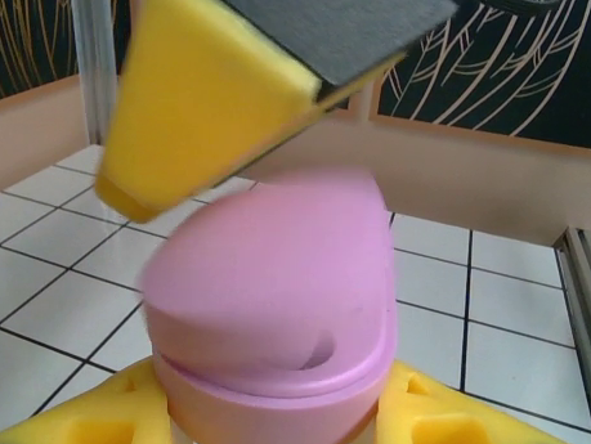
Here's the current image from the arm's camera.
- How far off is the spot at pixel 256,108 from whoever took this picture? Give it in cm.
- 8.3 centimeters.
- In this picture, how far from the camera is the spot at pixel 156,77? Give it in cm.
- 8.1 centimeters.
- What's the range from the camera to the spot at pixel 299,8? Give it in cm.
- 8.3 centimeters.
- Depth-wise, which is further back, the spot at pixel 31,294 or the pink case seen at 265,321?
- The spot at pixel 31,294.
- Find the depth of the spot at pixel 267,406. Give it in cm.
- 6.7 centimeters.
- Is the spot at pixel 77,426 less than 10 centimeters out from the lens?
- Yes.
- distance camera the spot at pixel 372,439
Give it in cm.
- 7.2 centimeters.
